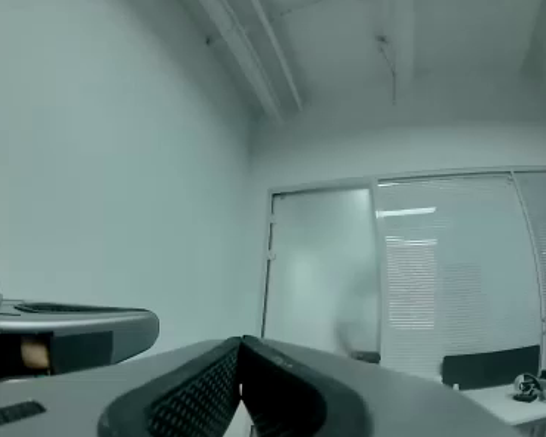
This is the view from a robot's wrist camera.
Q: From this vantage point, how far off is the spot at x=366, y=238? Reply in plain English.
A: Looks like 1.74 m.
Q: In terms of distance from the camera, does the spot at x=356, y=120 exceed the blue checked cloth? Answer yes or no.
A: I don't see the blue checked cloth anywhere in the frame.
